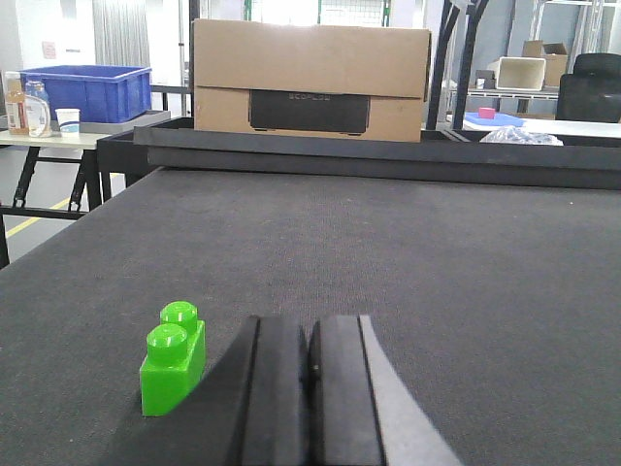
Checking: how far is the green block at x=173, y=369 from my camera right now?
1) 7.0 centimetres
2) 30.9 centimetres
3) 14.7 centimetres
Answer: 2
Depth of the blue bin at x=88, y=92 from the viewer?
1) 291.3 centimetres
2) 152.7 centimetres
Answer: 2
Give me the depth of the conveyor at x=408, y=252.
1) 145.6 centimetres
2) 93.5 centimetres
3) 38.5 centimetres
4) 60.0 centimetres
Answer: 4
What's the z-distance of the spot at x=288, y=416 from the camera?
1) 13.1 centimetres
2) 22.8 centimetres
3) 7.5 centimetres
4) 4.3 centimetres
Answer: 3
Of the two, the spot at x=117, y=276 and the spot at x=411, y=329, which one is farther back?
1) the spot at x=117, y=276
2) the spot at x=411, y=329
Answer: 1
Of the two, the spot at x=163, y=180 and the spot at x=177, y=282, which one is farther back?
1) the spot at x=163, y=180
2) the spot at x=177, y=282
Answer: 1
